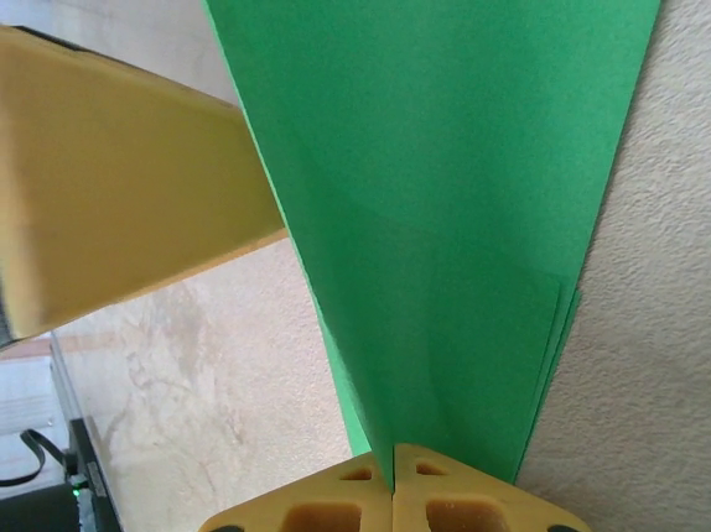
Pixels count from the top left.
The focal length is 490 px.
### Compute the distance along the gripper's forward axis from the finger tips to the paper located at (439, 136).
23 millimetres

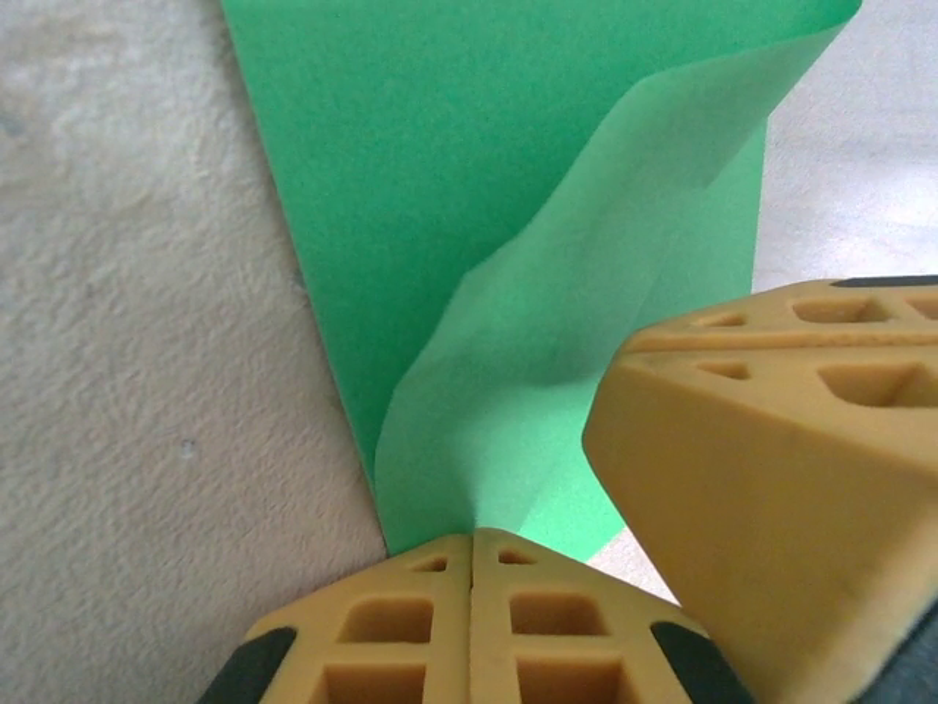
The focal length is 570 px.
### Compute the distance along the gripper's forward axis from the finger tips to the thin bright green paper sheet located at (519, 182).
7 millimetres

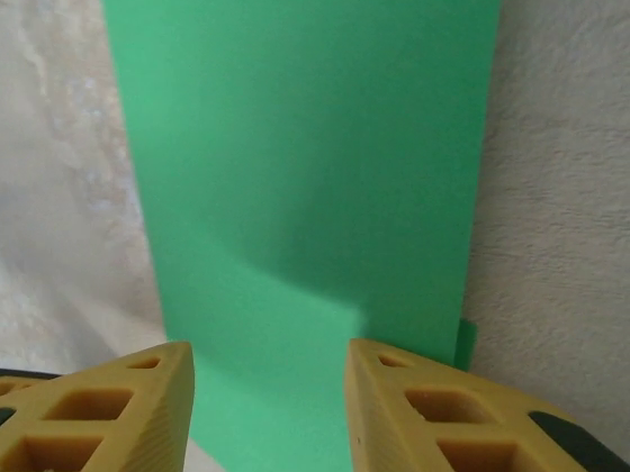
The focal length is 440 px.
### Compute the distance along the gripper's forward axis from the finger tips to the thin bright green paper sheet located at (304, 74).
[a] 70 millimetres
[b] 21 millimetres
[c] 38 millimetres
[b] 21 millimetres

